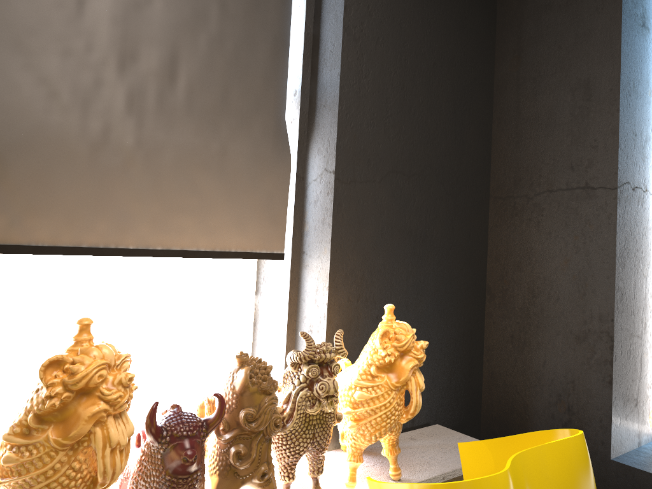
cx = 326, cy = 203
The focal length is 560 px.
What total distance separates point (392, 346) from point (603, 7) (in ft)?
6.36

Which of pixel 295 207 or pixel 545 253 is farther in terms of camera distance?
pixel 545 253

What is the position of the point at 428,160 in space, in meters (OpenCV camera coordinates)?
(0.51, -0.22, 2.78)

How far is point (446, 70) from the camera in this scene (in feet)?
9.44

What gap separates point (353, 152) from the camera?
247 centimetres

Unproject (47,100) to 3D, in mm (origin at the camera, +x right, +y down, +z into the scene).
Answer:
(-939, -346, 1898)

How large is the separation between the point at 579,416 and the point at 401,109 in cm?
165

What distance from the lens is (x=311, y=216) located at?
251 cm

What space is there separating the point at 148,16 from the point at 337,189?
1012 mm

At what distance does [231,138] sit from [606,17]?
1.86m

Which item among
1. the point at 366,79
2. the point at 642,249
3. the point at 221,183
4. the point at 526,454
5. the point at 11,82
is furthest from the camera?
the point at 642,249

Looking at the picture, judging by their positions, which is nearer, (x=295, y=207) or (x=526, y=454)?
(x=526, y=454)

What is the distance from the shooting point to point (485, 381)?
302 cm

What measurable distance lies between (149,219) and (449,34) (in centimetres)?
178

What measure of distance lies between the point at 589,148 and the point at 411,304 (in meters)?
1.13

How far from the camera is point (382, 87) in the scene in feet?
8.50

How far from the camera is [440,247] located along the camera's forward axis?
9.28ft

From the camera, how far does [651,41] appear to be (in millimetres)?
2809

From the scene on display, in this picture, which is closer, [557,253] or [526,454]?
[526,454]

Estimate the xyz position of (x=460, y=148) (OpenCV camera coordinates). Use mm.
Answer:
(703, -291, 2940)

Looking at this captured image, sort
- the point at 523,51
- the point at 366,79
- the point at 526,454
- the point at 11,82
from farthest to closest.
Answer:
the point at 523,51 > the point at 366,79 > the point at 11,82 > the point at 526,454

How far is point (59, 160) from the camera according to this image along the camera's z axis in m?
1.92

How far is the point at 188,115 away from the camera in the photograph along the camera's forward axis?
7.28ft
